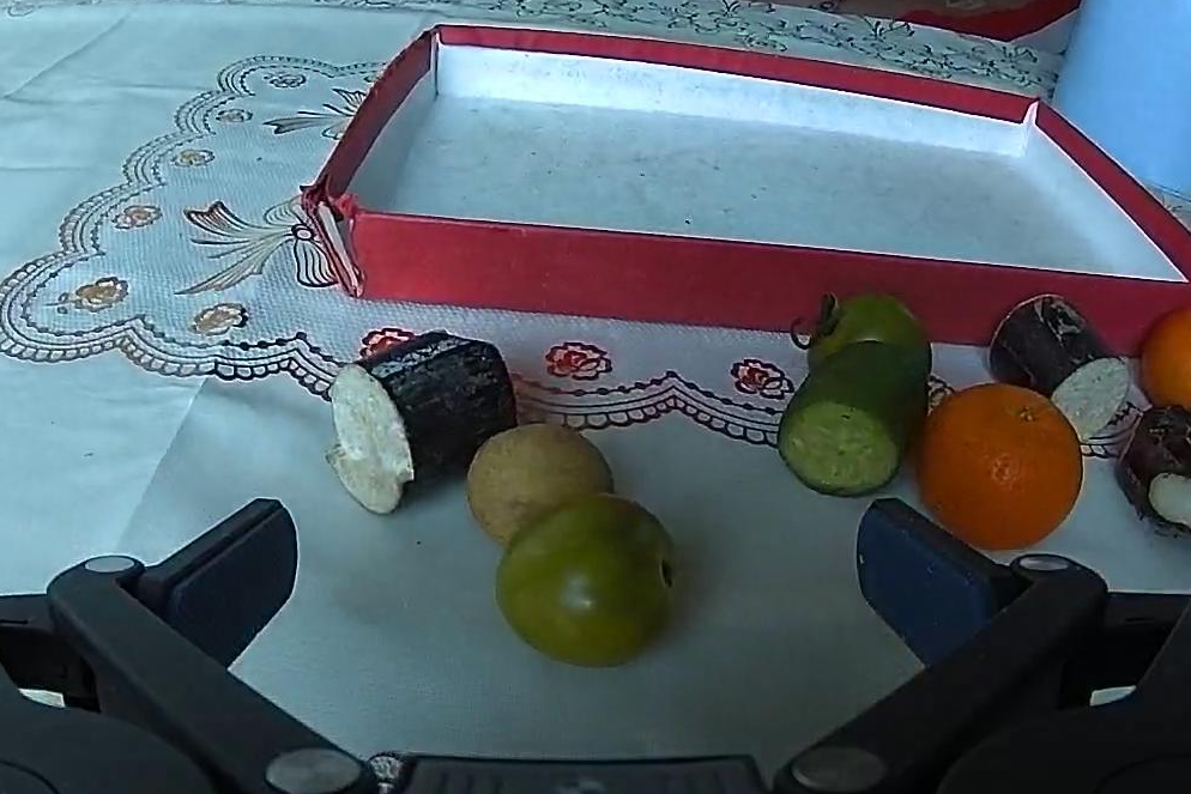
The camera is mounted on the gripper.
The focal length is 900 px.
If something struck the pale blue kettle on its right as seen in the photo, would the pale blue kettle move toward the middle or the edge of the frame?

the middle

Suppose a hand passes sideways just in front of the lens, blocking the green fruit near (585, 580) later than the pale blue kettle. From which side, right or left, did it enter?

right

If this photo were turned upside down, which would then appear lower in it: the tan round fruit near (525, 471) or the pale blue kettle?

the pale blue kettle

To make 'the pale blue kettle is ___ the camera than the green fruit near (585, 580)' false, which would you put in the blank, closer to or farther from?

closer to

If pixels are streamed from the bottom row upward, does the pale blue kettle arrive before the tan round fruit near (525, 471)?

no

